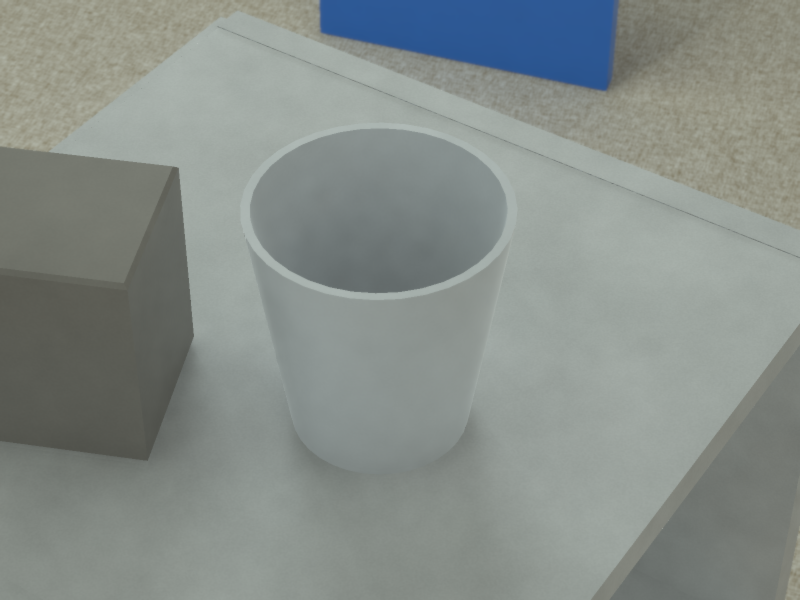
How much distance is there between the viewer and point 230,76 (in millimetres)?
827

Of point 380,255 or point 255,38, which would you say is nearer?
point 380,255

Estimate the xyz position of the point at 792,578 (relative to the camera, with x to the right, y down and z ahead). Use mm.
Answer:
(438, 311, 2272)

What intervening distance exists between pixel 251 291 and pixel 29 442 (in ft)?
0.341

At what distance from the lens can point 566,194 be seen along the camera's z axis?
77.2 cm

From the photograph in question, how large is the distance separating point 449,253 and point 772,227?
0.149m

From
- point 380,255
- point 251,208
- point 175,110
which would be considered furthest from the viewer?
point 175,110

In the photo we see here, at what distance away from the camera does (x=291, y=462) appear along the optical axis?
669 mm

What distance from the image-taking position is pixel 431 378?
0.631m

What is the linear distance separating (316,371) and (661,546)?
302mm

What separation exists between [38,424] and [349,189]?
12.7 centimetres

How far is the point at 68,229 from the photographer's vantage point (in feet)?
2.084

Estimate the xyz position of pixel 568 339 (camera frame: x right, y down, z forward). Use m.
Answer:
(0.059, 0.014, 0.712)

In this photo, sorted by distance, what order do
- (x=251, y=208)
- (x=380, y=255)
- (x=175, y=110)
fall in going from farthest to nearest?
1. (x=175, y=110)
2. (x=380, y=255)
3. (x=251, y=208)

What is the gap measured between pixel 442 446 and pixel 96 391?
0.373 ft

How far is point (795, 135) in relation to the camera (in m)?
2.871

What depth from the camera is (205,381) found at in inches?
27.42

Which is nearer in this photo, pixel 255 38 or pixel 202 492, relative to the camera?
pixel 202 492

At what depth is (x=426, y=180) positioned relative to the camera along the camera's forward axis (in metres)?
0.664

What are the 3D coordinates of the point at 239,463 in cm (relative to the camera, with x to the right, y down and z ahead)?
(-5.3, 5.4, 66.8)

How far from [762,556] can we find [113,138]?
319 millimetres

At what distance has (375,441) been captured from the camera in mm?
650

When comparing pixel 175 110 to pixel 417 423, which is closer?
pixel 417 423
